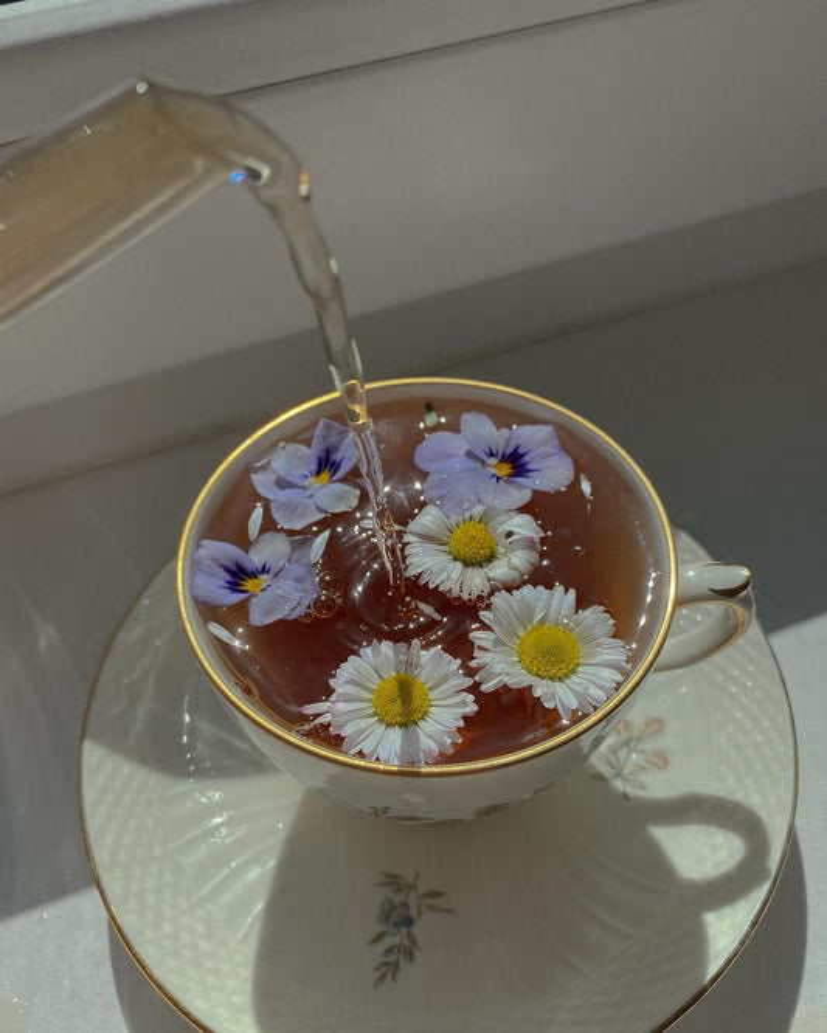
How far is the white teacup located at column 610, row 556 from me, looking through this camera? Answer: 0.326 m
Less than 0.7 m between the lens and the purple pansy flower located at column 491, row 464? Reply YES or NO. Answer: YES
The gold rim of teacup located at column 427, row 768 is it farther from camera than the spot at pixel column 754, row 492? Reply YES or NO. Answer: NO
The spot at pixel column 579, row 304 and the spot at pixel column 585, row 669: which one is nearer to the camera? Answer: the spot at pixel column 585, row 669
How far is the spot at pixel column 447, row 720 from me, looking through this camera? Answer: 0.304 m
